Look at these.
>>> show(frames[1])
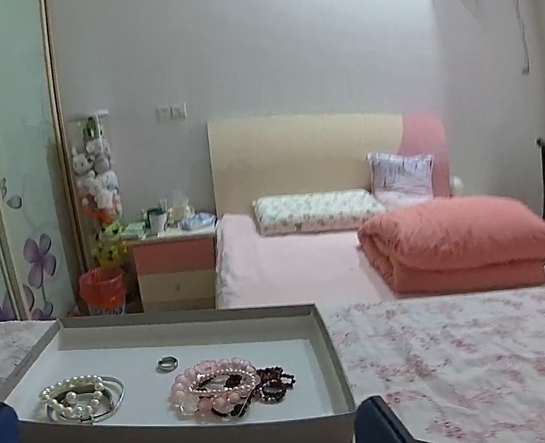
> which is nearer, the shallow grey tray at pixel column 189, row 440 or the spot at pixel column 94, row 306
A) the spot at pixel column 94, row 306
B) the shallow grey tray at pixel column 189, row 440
B
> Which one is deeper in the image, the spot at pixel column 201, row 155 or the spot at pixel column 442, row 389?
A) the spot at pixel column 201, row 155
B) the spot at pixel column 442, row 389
A
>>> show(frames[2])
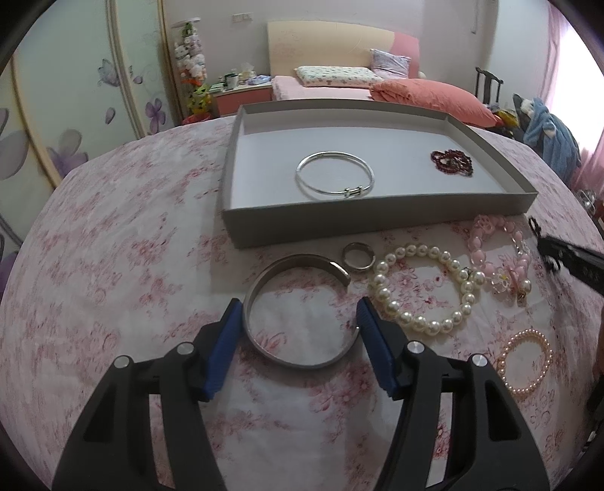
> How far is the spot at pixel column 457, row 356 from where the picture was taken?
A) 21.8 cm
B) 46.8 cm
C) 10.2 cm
C
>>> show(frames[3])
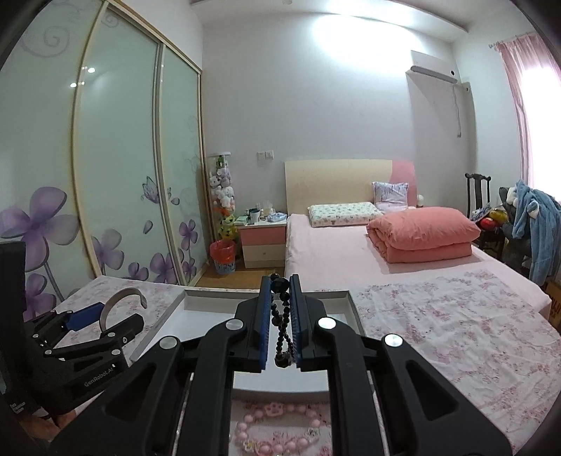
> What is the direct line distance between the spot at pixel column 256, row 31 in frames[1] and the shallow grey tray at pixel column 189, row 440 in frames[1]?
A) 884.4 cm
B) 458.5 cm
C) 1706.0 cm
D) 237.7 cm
D
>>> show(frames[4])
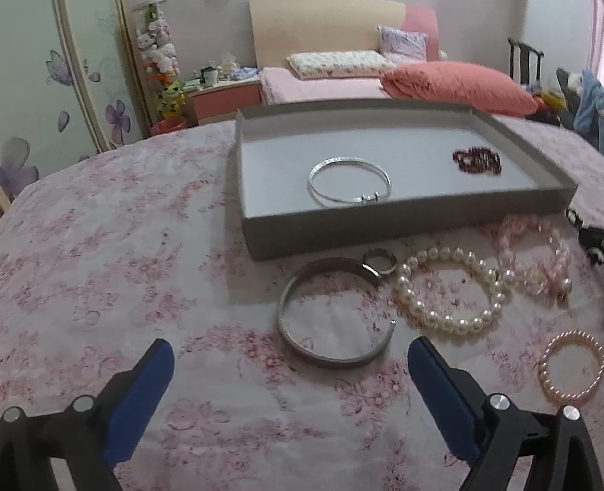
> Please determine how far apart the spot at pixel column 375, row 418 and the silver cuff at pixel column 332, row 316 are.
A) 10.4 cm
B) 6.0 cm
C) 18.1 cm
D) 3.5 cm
B
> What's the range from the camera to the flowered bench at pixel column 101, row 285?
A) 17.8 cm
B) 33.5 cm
A
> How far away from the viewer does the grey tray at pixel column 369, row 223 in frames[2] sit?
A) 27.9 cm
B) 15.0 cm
B
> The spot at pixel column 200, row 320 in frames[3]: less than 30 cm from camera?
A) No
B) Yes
A
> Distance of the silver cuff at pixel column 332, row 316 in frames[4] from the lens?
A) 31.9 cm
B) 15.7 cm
B
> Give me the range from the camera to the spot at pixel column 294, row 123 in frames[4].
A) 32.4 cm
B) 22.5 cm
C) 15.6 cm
A
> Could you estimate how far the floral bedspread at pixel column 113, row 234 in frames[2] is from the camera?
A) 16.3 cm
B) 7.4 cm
A
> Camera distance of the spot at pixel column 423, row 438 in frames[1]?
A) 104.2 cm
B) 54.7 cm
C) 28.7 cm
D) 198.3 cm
C
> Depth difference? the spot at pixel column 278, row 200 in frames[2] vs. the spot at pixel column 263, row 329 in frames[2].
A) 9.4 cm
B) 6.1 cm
B
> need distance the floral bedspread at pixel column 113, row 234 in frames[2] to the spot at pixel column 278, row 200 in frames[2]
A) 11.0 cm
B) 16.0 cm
B
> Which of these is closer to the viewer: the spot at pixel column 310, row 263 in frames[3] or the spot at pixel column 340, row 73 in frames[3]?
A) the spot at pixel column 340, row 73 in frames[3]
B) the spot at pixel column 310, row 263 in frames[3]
B
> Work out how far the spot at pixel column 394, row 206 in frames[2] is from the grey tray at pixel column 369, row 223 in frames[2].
2.0 cm.
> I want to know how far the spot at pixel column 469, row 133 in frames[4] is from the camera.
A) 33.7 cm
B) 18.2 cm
A
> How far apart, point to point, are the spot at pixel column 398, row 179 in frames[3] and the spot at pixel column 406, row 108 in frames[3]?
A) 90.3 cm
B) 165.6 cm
A
